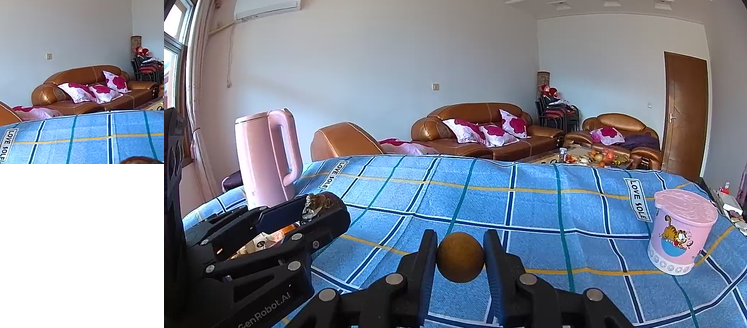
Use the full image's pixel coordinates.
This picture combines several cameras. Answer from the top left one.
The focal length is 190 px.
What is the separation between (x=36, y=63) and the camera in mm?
2699

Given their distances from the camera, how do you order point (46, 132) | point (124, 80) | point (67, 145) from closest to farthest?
point (67, 145), point (46, 132), point (124, 80)

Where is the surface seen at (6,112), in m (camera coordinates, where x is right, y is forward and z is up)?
(-0.478, 1.101, -0.158)

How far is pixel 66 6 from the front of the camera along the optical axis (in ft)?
10.08

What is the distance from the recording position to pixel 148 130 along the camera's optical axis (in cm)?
34.7

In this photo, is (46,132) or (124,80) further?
(124,80)

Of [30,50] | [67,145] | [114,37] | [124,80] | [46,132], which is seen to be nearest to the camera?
[67,145]

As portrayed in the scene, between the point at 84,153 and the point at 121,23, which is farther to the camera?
the point at 121,23

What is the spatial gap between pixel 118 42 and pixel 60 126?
3.90m

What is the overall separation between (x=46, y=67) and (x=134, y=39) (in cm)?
259.0

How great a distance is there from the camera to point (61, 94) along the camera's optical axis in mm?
2429

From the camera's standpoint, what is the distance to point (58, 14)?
9.700 feet

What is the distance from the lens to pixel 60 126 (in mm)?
403

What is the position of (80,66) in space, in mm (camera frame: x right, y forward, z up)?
(-25, 3309, 265)

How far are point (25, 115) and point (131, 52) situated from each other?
12.014 feet

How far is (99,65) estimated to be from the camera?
3.65 metres

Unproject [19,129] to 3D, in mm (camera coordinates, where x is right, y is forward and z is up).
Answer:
(-151, 418, -100)

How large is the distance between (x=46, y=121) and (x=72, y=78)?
2.40 meters

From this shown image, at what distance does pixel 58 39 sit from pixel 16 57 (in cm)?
77.2

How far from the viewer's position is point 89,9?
346.0 centimetres

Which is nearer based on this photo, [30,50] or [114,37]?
[30,50]

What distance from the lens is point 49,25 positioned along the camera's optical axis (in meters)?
2.84

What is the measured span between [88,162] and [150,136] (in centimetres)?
13.0
